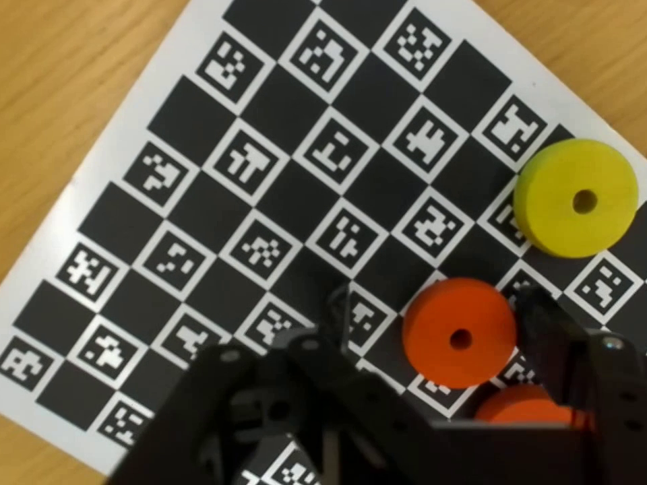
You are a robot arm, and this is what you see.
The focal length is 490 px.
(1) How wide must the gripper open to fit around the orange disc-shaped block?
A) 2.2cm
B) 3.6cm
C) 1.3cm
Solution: B
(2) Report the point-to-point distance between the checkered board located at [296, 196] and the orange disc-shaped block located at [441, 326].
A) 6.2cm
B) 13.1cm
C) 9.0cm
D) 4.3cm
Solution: A
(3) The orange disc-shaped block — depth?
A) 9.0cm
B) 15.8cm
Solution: B
